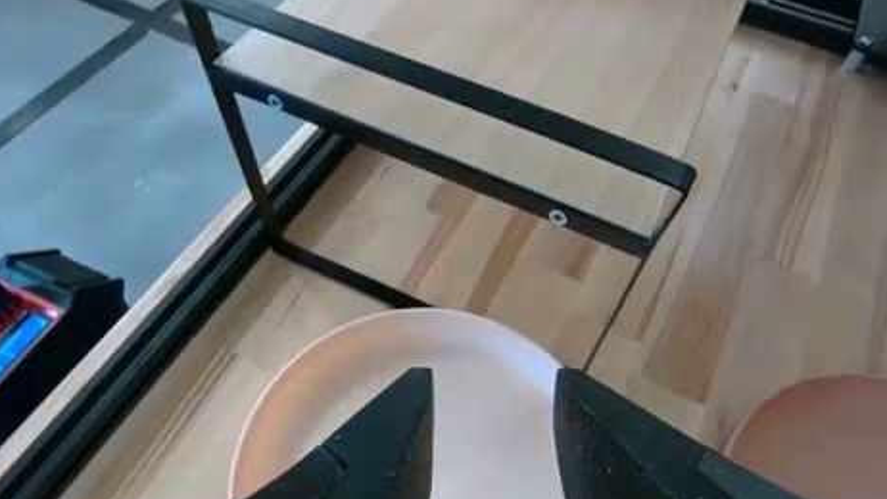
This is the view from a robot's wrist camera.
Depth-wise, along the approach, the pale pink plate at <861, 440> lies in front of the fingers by 196 mm.
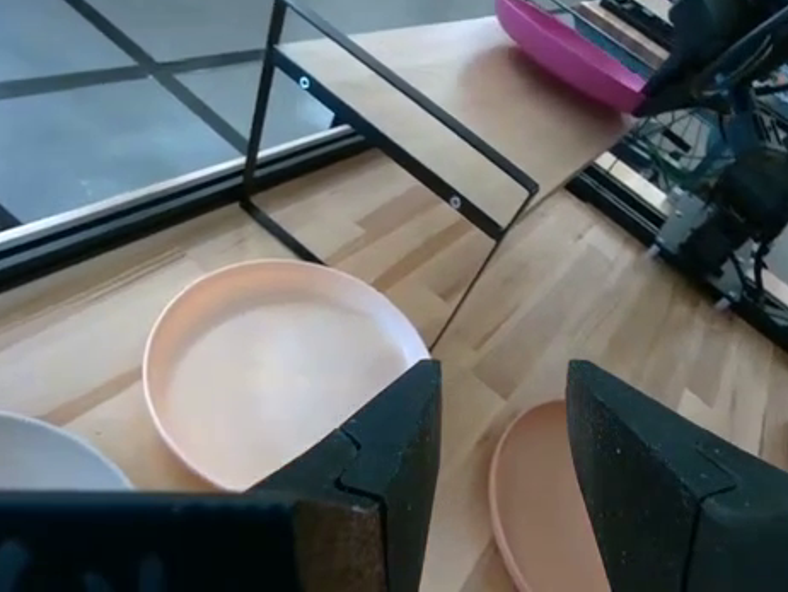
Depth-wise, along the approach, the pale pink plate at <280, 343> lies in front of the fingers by 254 mm.
